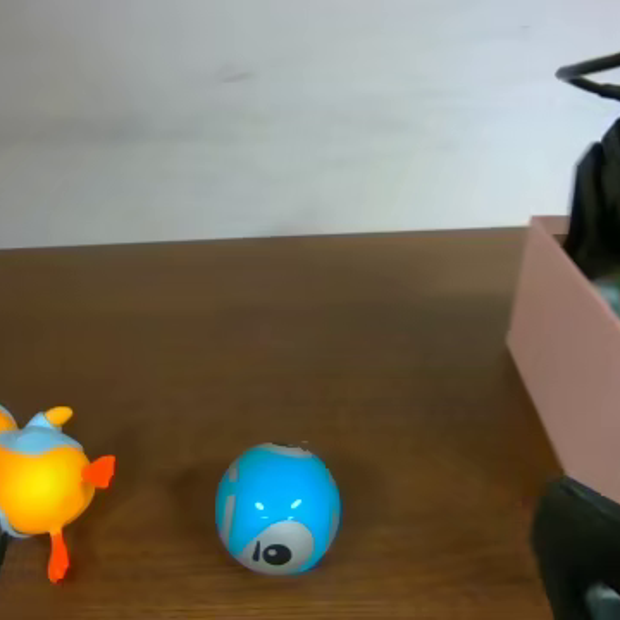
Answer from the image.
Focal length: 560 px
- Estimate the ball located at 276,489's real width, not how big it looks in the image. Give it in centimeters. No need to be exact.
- The ball located at 276,489 has a width of 6 centimeters.
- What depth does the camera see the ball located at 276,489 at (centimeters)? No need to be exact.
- In this image, the depth of the ball located at 276,489 is roughly 24 centimeters.
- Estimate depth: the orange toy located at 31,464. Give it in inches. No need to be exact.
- From the lens, the orange toy located at 31,464 is about 11 inches away.
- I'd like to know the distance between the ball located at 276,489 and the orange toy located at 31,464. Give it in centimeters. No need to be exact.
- The ball located at 276,489 and the orange toy located at 31,464 are 12 centimeters apart.
